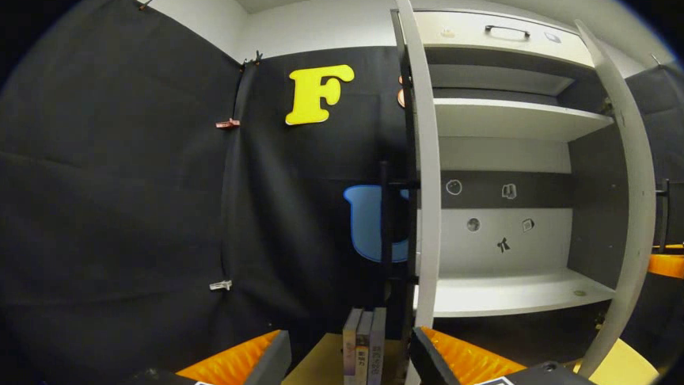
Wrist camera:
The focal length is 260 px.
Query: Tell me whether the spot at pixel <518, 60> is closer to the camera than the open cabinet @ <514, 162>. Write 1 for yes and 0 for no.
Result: 1
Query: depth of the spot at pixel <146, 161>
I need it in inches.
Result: 20.5 in
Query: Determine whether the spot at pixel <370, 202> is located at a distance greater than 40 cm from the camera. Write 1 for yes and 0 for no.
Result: 1
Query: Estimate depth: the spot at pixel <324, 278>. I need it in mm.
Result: 870 mm
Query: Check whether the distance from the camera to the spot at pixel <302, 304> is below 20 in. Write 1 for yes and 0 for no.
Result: 0
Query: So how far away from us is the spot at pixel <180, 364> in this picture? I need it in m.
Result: 0.482 m
